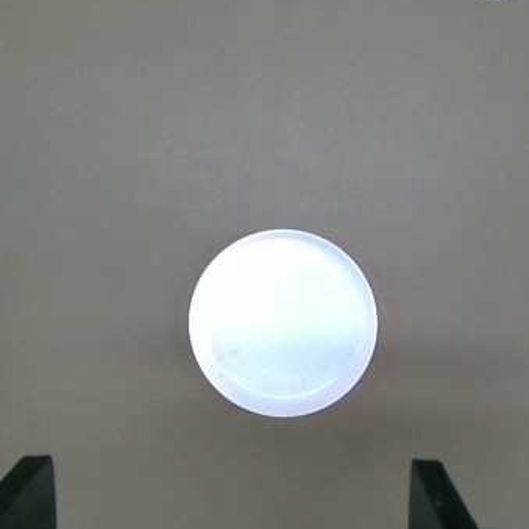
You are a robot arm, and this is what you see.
The pink plate at (283, 322) has a width of 18.7 cm.
The pink plate at (283, 322) appears at a camera distance of 61.2 cm.
